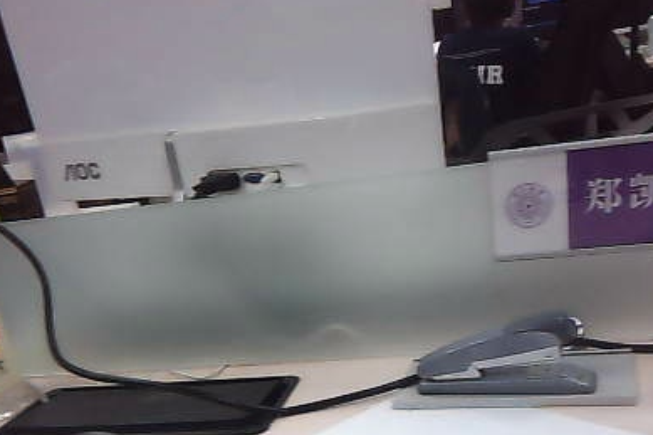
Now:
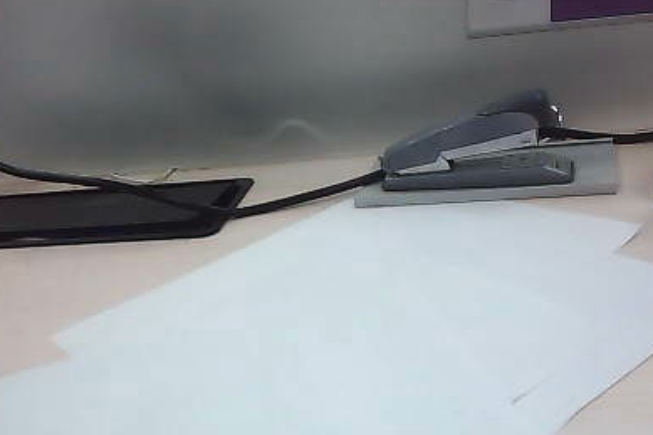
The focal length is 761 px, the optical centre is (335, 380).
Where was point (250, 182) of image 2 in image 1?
[296, 380]
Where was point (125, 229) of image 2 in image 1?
[181, 426]
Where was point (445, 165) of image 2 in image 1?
[476, 373]
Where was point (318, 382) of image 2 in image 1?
out of view
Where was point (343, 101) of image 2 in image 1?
[381, 310]
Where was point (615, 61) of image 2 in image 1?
[628, 281]
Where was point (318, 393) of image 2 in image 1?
out of view
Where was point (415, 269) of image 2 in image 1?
out of view
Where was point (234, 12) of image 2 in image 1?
[286, 237]
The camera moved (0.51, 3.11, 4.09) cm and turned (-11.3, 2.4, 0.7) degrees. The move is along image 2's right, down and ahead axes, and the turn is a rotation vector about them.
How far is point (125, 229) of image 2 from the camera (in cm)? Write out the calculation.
In image 1: (181, 426)
Lens distortion: small
Corrected for the turn = (181, 426) rotated by (11.3, -2.4, -0.7) degrees = (146, 277)
Shift in y = 277 - 229 = 48 px
Pixels from centre = 277 - 380 = -103 px
Depth = (focal length × move down - pixels from centre × move ahead) / shift = (761 × 3.11 - (-103) × 4.09) / 48 = (2366.71 - (-421.27)) / 48 = 2787.98 / 48 = 58.1 cm
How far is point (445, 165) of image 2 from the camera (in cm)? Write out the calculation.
In image 1: (476, 373)
Lens distortion: small
Corrected for the turn = (476, 373) rotated by (11.3, -2.4, -0.7) degrees = (445, 220)
Shift in y = 220 - 165 = 55 px
Pixels from centre = 220 - 380 = -160 px
Depth = (focal length × move down - pixels from centre × move ahead) / shift = (761 × 3.11 - (-160) × 4.09) / 55 = (2366.71 - (-654.4)) / 55 = 3021.11 / 55 = 54.9 cm
